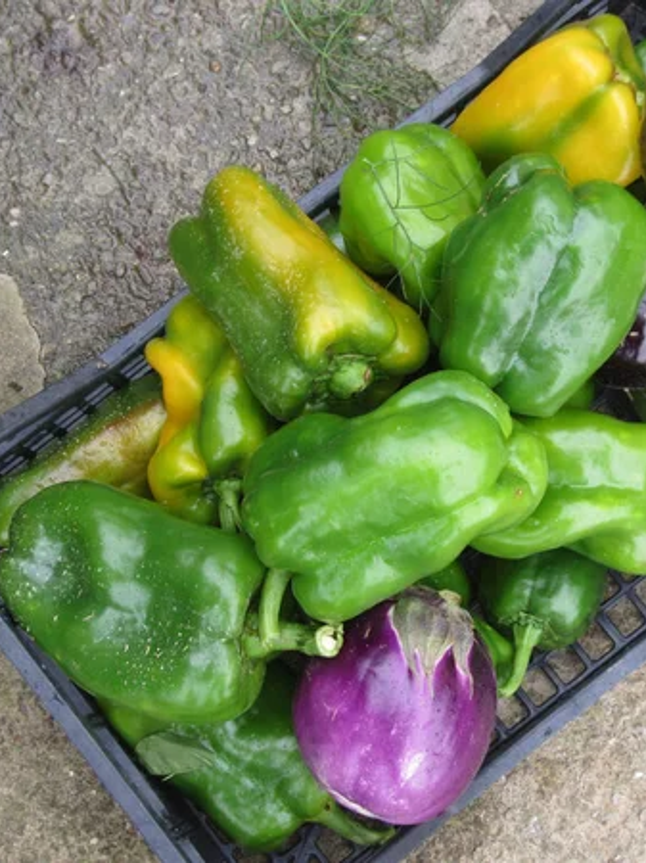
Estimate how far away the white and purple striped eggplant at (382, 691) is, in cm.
47.9
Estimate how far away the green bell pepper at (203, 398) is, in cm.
51.2
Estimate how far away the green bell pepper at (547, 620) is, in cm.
54.2
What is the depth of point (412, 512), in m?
0.45
